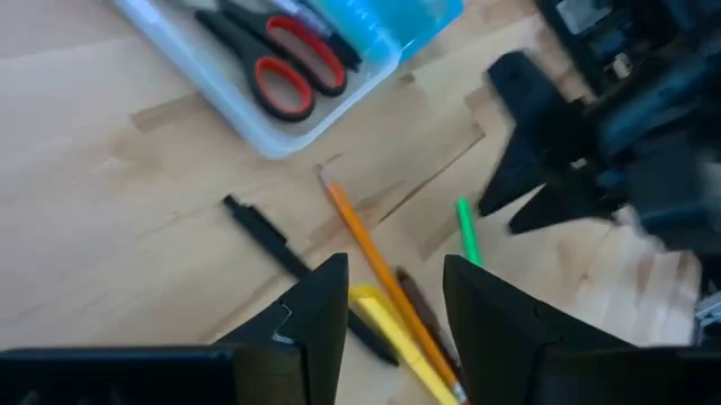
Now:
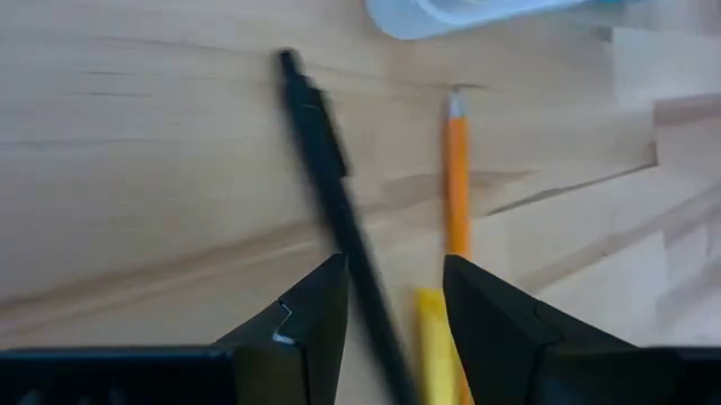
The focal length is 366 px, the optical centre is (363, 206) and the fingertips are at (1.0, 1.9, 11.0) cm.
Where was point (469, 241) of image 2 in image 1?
[374, 244]
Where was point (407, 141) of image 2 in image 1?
[310, 207]
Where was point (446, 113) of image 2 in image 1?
[322, 181]
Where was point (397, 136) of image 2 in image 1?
[303, 207]
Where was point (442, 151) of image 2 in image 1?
[331, 202]
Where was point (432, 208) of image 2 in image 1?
[343, 235]
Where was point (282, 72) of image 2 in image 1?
[229, 208]
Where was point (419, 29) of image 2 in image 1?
[290, 150]
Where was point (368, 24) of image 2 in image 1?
[261, 158]
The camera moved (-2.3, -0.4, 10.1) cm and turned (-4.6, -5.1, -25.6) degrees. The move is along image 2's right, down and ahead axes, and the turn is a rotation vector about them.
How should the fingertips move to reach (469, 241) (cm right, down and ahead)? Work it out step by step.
Match in image 1: (374, 244)
Lens distortion: small
With the camera's turn undone = (374, 244) rotated by (4.6, 5.1, 25.6) degrees = (394, 224)
Disparity in x = 394 - 469 = -75 px
Pixels from centre = 394 - 363 = 31 px
Depth = (focal length * move right - pixels from centre * move ahead) / disparity = (366 * (-2.3) - 31 * 10.1) / (-75) = (-841.8 - 313.1) / (-75) = -1154.9 / (-75) = 15.4 cm
Right of the camera = (x - centre x) * depth / focal length = (469 - 363) * 15.4 / 366 = 4.5 cm
Down from the camera = (y - centre y) * depth / focal length = (241 - 206) * 15.4 / 366 = 1.5 cm
From the fingertips = (right, down, depth) - fingertips = (4.5, 1.5, 15.4) - (1.0, 1.9, 11.0) = (3.5, -0.4, 4.4) cm
If I closed now, would that point be between the fingertips? no
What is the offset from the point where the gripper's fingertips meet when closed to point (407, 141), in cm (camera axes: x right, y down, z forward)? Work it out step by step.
Match in image 1: (310, 207)
Lens distortion: small
With the camera's turn undone = (310, 207) rotated by (4.6, 5.1, 25.6) degrees = (353, 163)
Disparity in x = 353 - 407 = -54 px
Pixels from centre = 353 - 363 = -10 px
Depth = (focal length * move right - pixels from centre * move ahead) / disparity = (366 * (-2.3) - (-10) * 10.1) / (-54) = (-841.8 - (-101)) / (-54) = -740.8 / (-54) = 13.7 cm
Right of the camera = (x - centre x) * depth / focal length = (407 - 363) * 13.7 / 366 = 1.6 cm
Down from the camera = (y - centre y) * depth / focal length = (141 - 206) * 13.7 / 366 = -2.4 cm
From the fingertips = (right, down, depth) - fingertips = (1.6, -2.4, 13.7) - (1.0, 1.9, 11.0) = (0.6, -4.3, 2.7) cm
If I closed now, would that point be between the fingertips? no
